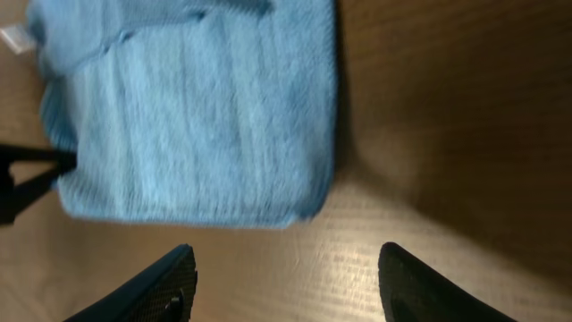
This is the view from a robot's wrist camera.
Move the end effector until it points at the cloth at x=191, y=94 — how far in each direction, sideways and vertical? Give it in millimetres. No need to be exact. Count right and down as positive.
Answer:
[-56, -35]
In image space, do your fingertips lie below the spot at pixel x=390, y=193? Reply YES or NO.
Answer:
YES
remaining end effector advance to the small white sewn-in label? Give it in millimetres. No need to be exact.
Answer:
275
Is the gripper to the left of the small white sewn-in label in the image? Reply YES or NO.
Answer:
NO
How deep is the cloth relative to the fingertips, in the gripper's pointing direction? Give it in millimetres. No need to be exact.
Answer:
103
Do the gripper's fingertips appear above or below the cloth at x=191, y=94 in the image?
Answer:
below
